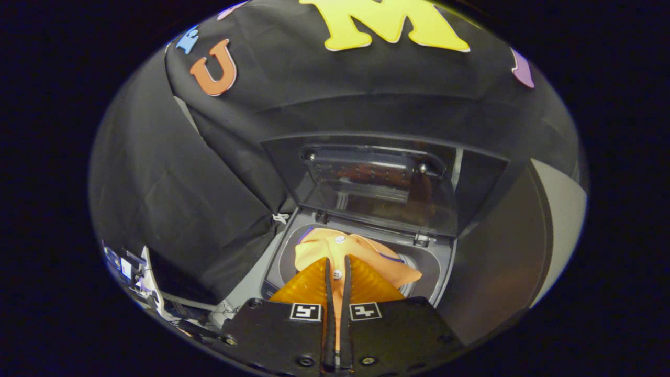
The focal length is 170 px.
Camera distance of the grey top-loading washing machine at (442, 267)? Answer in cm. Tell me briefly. Approximately 22.8 centimeters.
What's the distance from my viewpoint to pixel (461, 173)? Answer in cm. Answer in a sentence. It's 16.5 centimeters away.
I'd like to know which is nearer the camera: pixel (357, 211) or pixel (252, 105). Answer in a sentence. The nearer one is pixel (357, 211).
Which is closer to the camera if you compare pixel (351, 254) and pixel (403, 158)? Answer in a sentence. It's pixel (351, 254).
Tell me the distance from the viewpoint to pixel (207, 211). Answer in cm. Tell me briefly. Looks like 85.9 centimeters.
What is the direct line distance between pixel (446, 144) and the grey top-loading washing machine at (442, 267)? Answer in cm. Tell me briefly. roughly 23.9 centimeters
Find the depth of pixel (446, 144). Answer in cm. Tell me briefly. 14.7 centimeters or so.
